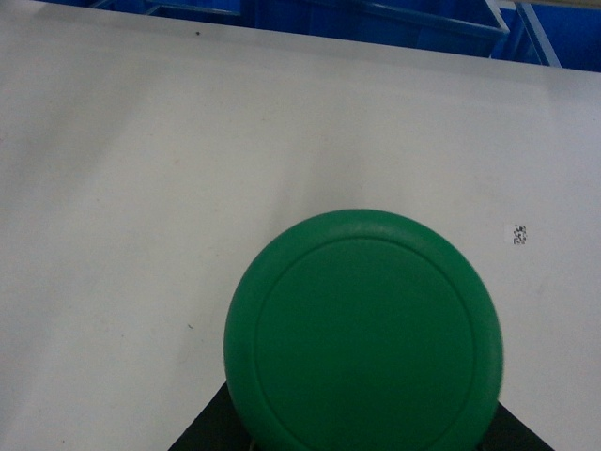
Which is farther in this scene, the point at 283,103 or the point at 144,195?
the point at 283,103

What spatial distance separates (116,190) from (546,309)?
340 mm

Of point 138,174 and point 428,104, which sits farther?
point 428,104

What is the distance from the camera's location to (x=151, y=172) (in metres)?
0.319

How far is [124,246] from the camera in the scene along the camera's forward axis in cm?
28.0

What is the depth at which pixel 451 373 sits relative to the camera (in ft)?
0.207

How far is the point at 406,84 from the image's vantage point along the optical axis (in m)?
0.391

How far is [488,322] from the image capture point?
0.065 metres

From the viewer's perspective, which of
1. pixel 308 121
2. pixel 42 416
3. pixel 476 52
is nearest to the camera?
pixel 42 416

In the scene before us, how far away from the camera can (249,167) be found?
0.324 metres

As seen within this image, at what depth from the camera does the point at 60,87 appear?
0.377m

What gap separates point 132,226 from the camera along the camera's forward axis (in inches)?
11.39

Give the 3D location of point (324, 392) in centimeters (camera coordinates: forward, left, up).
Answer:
(6.3, -0.3, -2.7)

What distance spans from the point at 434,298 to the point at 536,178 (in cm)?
32.4

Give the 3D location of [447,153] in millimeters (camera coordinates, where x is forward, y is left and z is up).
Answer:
(340, -128, 71)

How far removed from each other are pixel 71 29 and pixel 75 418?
42.6cm

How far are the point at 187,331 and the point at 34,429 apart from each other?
3.83 inches

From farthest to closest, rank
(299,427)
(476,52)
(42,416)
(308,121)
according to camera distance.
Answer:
(476,52)
(308,121)
(42,416)
(299,427)

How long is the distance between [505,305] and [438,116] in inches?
7.63

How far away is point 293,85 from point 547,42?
453mm

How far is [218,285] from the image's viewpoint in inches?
10.47

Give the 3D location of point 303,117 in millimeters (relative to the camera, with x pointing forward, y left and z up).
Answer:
(358, 3, 109)

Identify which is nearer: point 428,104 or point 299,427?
point 299,427
